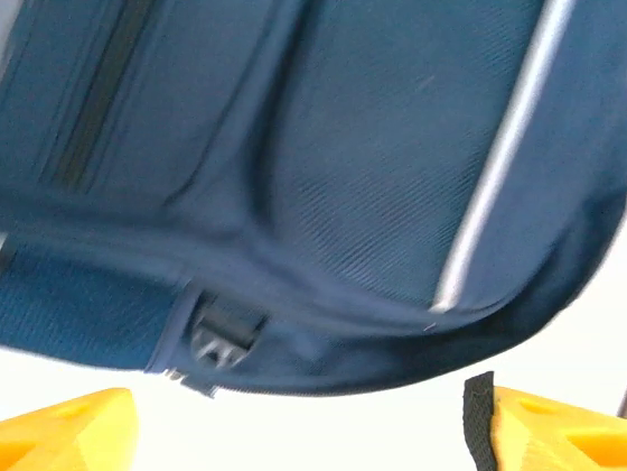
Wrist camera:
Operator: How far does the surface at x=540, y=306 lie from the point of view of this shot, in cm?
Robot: Approximately 24.1 cm.
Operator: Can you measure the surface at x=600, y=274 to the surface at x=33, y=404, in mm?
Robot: About 408 mm, straight-line.
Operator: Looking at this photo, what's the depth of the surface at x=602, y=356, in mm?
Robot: I'd say 373 mm.
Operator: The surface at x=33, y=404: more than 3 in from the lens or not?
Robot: yes
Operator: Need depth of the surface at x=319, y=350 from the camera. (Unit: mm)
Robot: Somewhere near 208 mm.
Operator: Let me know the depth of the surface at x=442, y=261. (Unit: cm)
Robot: Somewhere near 20.0 cm.
